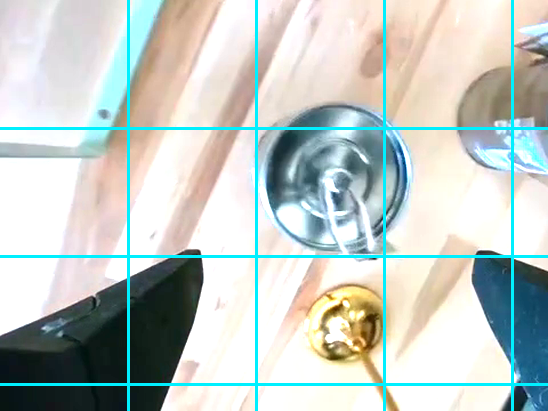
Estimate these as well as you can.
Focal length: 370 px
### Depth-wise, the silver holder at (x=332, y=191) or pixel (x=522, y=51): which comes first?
silver holder at (x=332, y=191)

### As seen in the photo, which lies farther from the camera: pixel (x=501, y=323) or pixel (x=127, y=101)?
pixel (x=127, y=101)

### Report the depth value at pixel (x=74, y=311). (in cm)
7.2

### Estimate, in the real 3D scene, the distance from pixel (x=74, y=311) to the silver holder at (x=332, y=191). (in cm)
13.2

